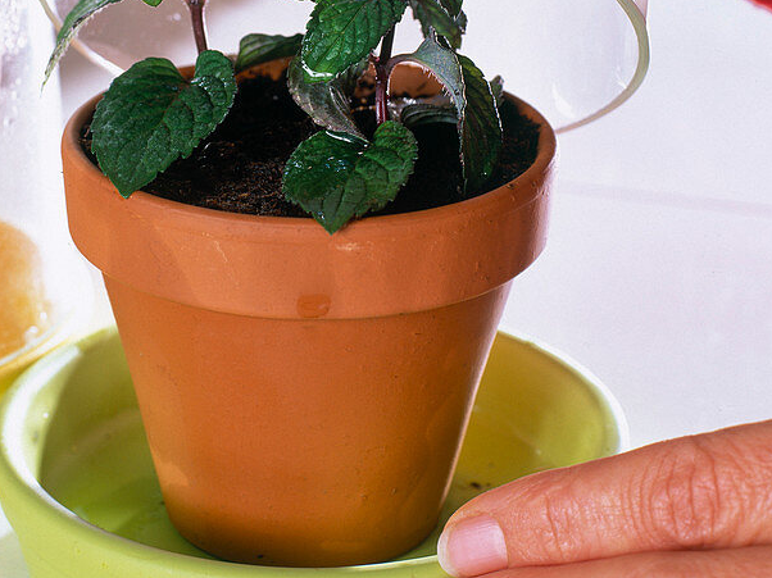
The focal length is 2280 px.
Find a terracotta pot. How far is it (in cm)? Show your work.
Pixel: (304, 356)
Edges: (126, 353), (486, 356)
Size in the image = sqrt((486 - 126)^2 + (356 - 353)^2) = 360 px
Actual size: about 6.9 cm
Distance = focal length * actual size / size in the image = 2280 * 6.9 / 360 = 43.7 cm
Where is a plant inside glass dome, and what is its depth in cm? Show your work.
Pixel: (317, 91)
Edges: (76, 7), (527, 155)
Size in the image = sqrt((527 - 76)^2 + (155 - 7)^2) = 475 px
Actual size: about 9.3 cm
Distance = focal length * actual size / size in the image = 2280 * 9.3 / 475 = 44.6 cm
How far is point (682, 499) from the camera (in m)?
0.416
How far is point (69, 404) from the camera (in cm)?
49.3
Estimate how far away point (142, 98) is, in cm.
44.2
